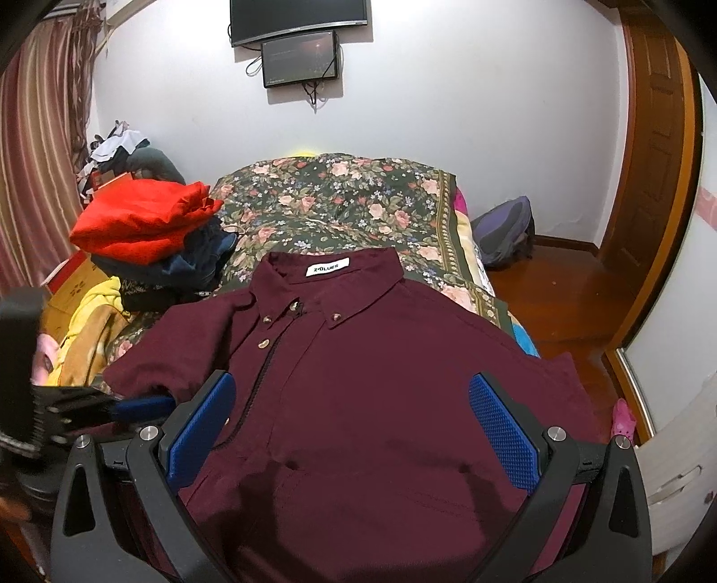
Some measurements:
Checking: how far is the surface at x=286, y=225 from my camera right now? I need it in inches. 20.2 inches
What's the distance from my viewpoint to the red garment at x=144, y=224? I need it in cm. 32.5 centimeters
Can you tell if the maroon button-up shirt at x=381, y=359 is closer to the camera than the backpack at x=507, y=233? yes
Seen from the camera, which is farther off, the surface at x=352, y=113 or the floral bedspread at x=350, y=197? the surface at x=352, y=113
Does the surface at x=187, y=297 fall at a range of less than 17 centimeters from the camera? no
